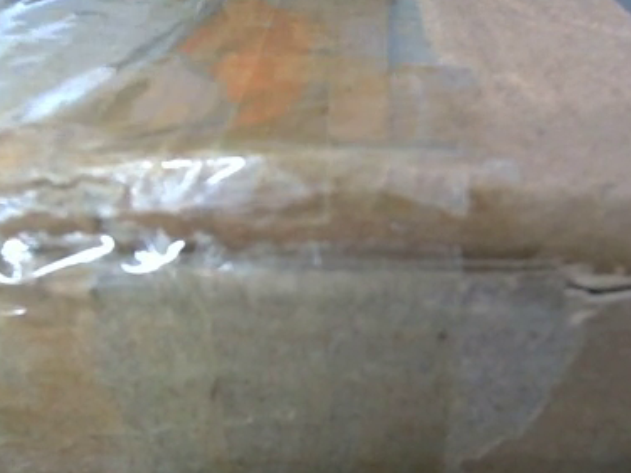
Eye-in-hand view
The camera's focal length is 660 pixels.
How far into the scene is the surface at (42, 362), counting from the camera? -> The camera is separated from the surface at (42, 362) by 0.052 m.
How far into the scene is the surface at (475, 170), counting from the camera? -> The camera is separated from the surface at (475, 170) by 0.048 m.
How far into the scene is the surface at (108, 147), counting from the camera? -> The camera is separated from the surface at (108, 147) by 0.049 m.
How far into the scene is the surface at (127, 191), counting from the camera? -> The camera is separated from the surface at (127, 191) by 0.048 m.
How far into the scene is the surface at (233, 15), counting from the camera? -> The camera is separated from the surface at (233, 15) by 0.069 m.
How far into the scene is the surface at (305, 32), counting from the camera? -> The camera is separated from the surface at (305, 32) by 0.065 m.
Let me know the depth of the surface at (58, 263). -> From the lens, the surface at (58, 263) is about 0.049 m away.
